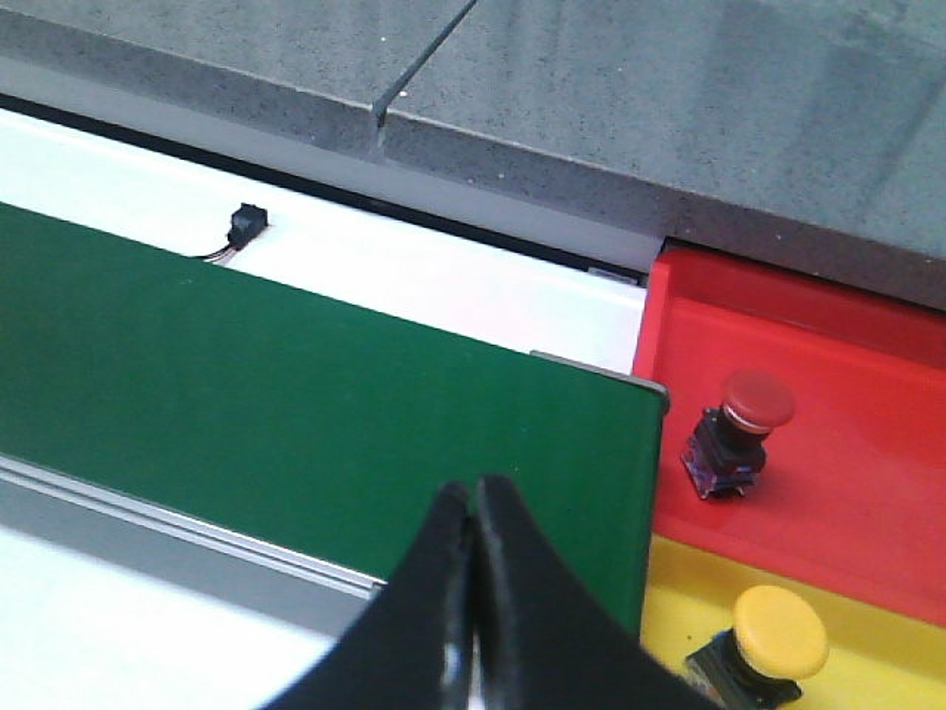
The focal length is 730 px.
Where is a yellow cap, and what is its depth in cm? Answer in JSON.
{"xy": [779, 632], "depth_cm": 29.6}
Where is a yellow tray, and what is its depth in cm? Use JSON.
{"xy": [889, 657], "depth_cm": 36.8}
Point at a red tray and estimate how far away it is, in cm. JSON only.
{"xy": [843, 514], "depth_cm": 43.2}
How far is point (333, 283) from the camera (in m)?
0.523
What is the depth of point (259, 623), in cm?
35.2
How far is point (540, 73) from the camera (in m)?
0.599
